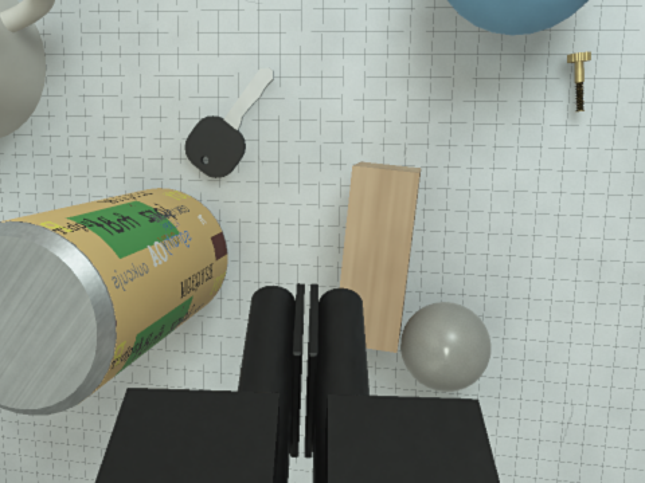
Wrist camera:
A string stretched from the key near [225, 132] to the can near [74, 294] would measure 12.9 cm.
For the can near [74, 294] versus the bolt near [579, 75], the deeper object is the bolt.
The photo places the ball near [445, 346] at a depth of 26.7 cm.
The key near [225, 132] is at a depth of 30.4 cm.
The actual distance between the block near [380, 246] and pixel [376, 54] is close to 8.8 cm.
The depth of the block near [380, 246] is 27.1 cm.
